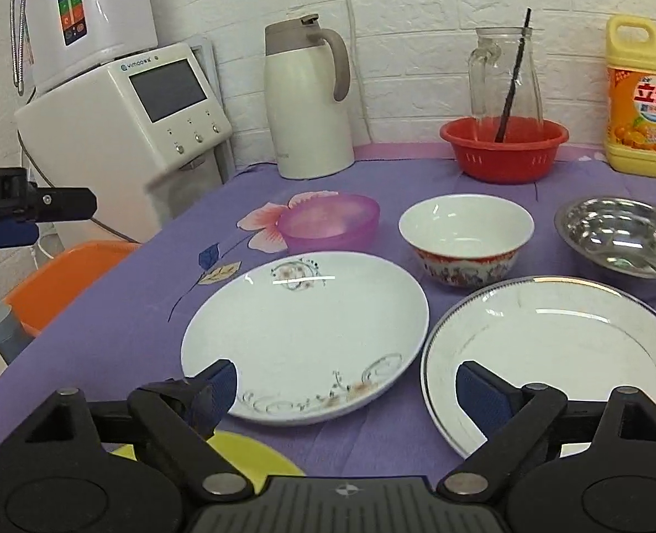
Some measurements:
In this picture, how far from the camera is the steel bowl at 630,244? I need it in cm. No need to be exact. Return JSON.
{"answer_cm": 30}
Would the white thermos jug at 307,98 be farther from the viewpoint than the surface at 312,293? Return JSON.
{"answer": true}
How far would I have to move to get from the yellow detergent bottle at 650,98 to the yellow plate at 243,451 in a straight line? I need it in cm. No need to be exact. Return JSON.
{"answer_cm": 63}
Which object has the greater depth, the surface at 112,15 or the yellow detergent bottle at 650,98? Return JSON.
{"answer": "surface at 112,15"}
Looking at this photo, what's the depth of the white floral plate at 304,333? I need it in cm. No need to be exact. Return JSON.
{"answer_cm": 32}
how far away is the red basket at 506,147 from the camera in this shot
I need it in cm. No need to be exact. Return JSON.
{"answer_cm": 45}
Hey, which is nearer the camera, the white blue-rimmed plate at 564,352 or the red-patterned white bowl at 467,239? Return JSON.
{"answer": "white blue-rimmed plate"}
